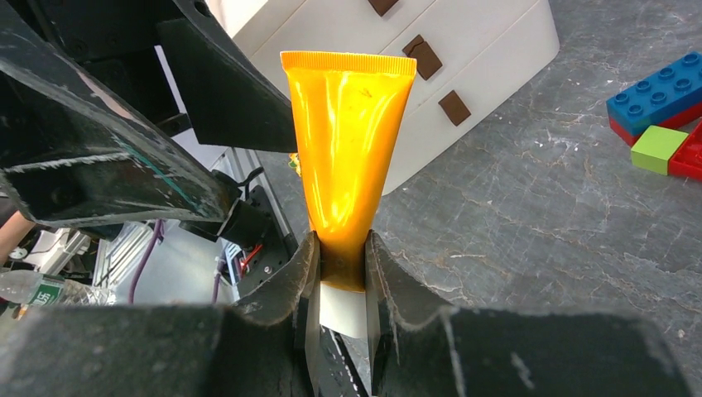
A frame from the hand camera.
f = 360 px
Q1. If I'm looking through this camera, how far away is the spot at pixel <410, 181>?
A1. Estimated at 43.1 centimetres.

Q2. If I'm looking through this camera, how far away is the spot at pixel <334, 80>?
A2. Estimated at 11.8 centimetres.

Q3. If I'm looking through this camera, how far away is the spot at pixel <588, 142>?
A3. Estimated at 32.3 centimetres.

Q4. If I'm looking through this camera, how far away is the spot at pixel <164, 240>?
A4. Estimated at 77.8 centimetres.

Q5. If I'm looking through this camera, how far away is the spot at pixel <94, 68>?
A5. Estimated at 14.7 centimetres.

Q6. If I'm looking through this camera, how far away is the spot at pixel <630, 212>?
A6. Estimated at 27.9 centimetres.

